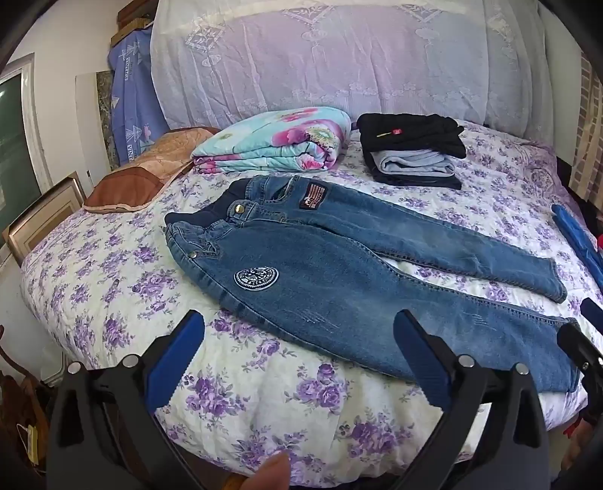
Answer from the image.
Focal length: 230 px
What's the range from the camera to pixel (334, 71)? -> 701 mm
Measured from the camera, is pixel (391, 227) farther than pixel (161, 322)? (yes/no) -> yes
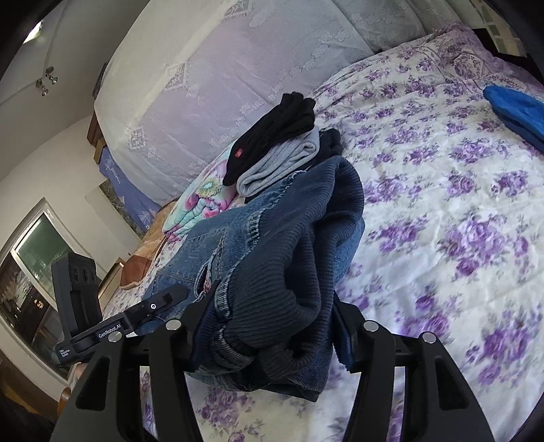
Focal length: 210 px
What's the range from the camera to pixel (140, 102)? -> 799 mm
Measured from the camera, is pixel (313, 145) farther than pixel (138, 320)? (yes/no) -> yes
